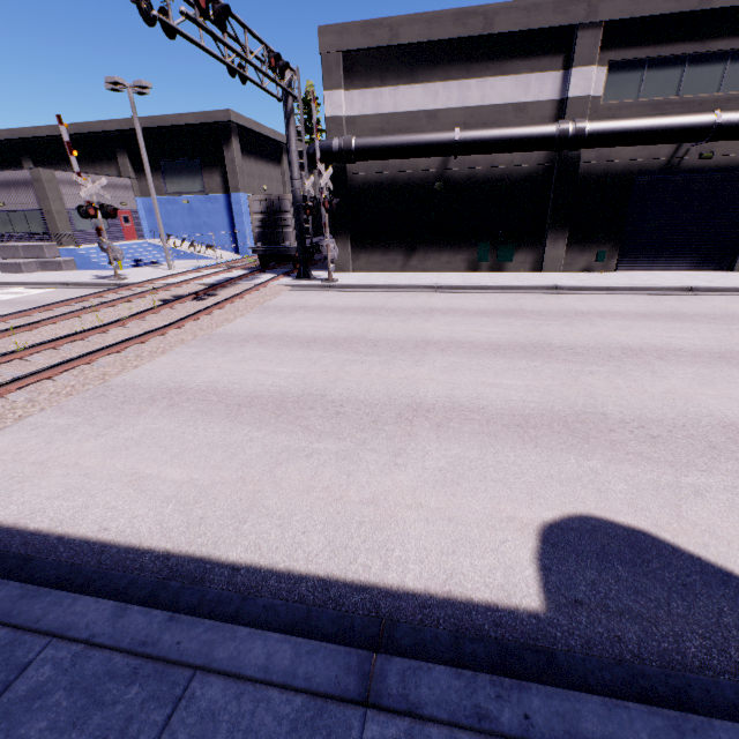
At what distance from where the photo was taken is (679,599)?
131 inches

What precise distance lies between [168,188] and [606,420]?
124 ft

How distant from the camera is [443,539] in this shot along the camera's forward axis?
400cm

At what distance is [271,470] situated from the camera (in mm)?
5168

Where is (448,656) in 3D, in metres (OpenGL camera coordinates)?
(0.62, -2.24, -2.88)

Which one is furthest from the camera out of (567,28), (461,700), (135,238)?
(135,238)

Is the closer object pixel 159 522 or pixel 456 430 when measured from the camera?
pixel 159 522

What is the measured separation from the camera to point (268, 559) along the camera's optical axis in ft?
12.6

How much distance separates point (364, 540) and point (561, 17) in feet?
69.6

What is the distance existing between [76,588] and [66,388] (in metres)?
5.72

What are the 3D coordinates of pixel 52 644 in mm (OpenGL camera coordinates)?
(-2449, -2128, -2855)

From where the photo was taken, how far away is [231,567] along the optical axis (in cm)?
375

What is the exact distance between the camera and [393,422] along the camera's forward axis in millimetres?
6285

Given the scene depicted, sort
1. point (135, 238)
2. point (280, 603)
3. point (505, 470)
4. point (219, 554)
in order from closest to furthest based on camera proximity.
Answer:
point (280, 603), point (219, 554), point (505, 470), point (135, 238)

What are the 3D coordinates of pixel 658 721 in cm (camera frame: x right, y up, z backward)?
(181, -220, -232)

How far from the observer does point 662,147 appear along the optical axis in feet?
53.5

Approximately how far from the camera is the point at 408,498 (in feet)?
15.1

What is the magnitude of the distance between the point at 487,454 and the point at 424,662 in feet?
10.3

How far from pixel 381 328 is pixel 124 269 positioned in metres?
22.3

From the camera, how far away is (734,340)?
9617 millimetres

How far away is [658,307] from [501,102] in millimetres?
11459

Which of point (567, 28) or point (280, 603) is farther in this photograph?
point (567, 28)

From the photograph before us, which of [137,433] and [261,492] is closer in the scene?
[261,492]
